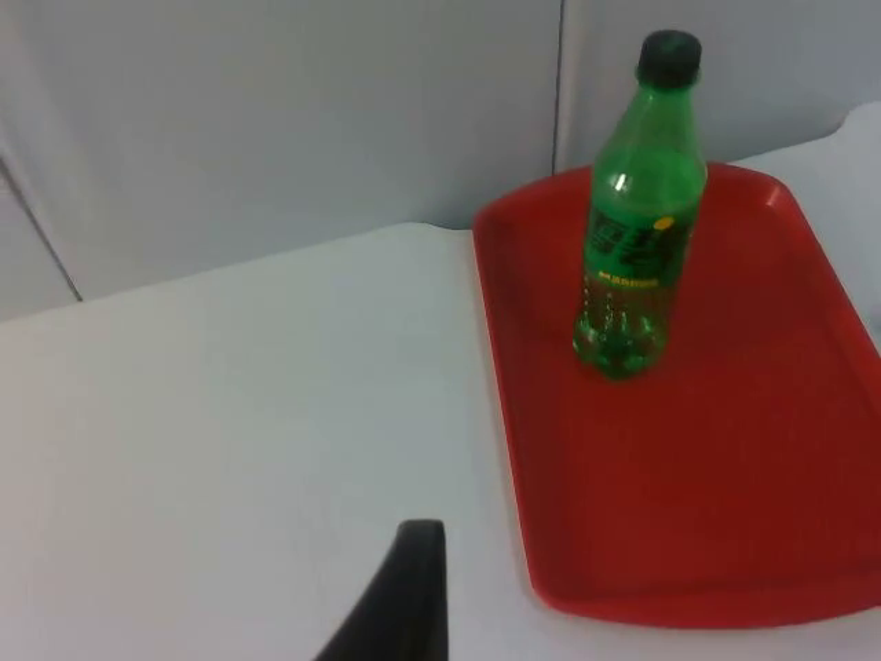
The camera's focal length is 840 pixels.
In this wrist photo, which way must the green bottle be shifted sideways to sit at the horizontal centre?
left
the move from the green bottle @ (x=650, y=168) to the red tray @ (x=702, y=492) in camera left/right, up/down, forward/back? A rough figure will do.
right: 0.05 metres, down: 0.18 metres and forward: 0.07 metres
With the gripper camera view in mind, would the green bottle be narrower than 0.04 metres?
no
